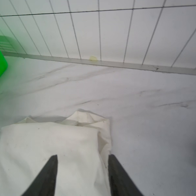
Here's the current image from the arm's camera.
Camera view: the cream shirt at x=45, y=153 left or right of the gripper? Reply in plain English.
Pretty sure it's left.
Would the hand remain short of the cream shirt at x=45, y=153 following a 10 in forward move along its axis?
No.
